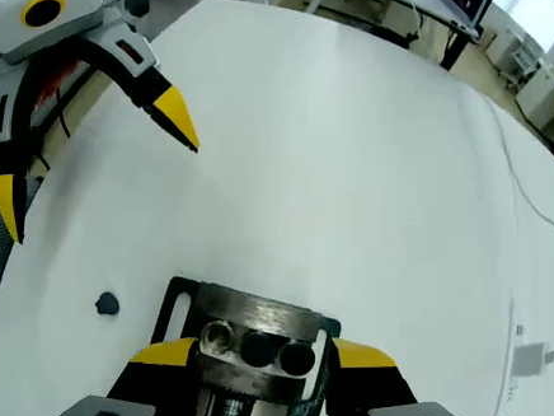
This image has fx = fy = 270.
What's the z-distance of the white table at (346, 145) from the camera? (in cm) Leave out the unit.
27.2
